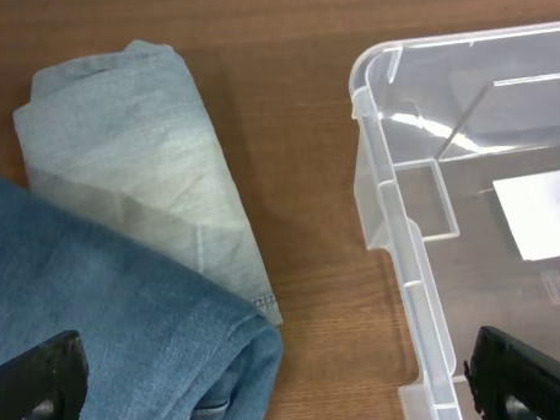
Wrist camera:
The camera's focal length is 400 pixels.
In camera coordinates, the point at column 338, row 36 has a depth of 16 in.
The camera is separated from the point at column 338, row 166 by 14 in.
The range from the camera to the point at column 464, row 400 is 11 in.
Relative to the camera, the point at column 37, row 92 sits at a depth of 13 in.
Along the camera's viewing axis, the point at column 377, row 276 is 12 in out.
